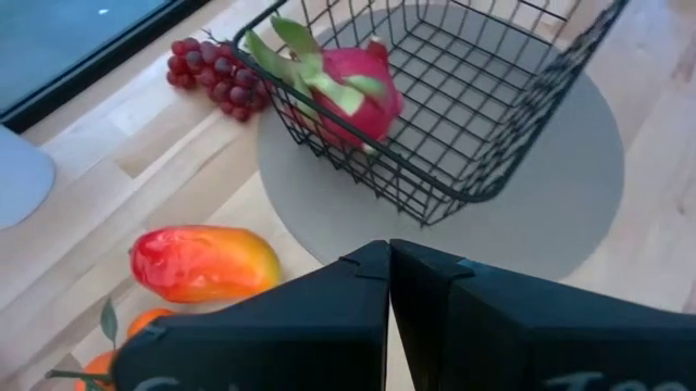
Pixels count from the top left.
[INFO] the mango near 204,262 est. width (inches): 2
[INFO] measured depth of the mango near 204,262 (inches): 10
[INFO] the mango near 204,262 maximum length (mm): 113
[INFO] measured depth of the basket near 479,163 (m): 0.36
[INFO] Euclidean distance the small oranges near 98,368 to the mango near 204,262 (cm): 10
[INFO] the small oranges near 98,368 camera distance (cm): 25
